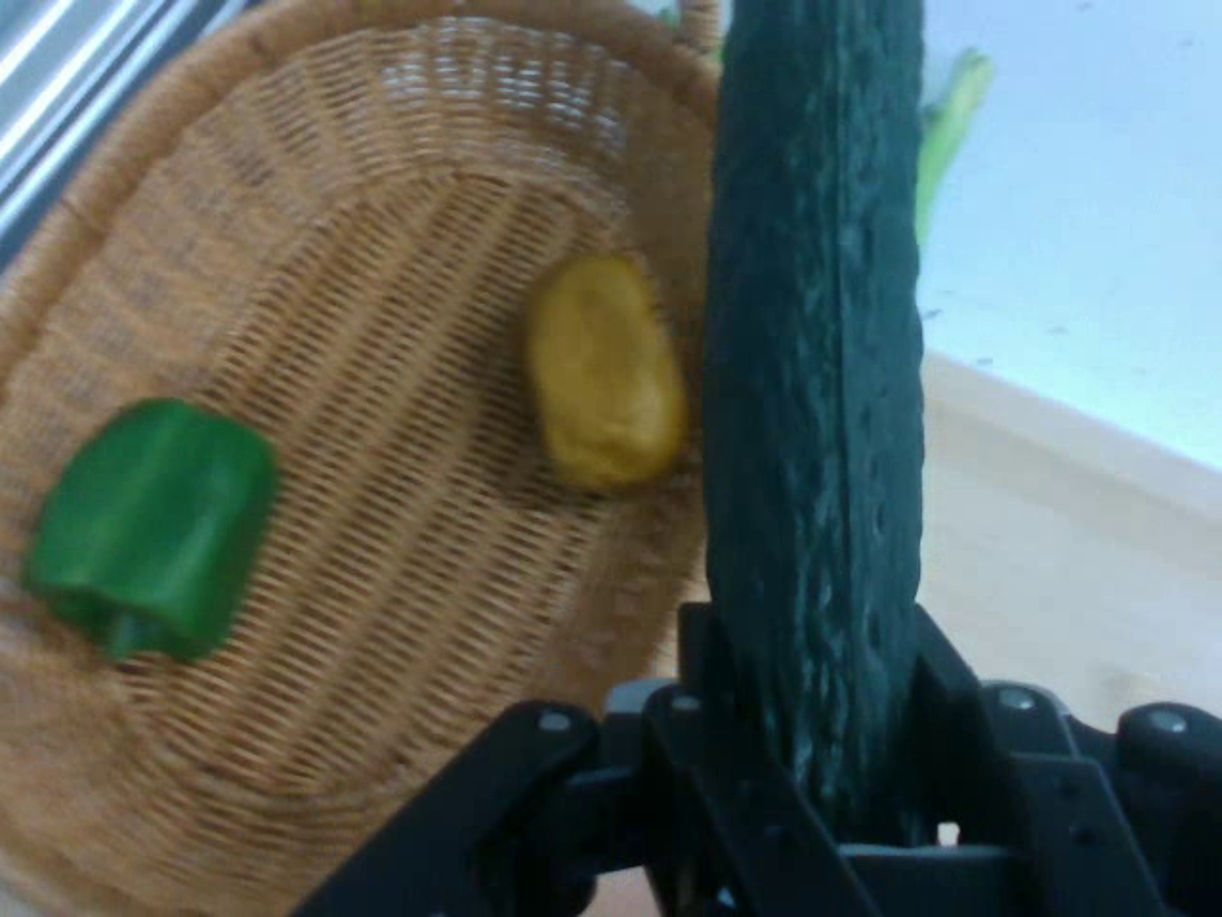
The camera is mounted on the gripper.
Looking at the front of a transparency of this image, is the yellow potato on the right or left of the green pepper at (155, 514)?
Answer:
right
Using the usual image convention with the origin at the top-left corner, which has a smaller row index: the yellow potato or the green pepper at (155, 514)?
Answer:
the yellow potato
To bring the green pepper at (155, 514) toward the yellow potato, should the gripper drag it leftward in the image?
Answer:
no
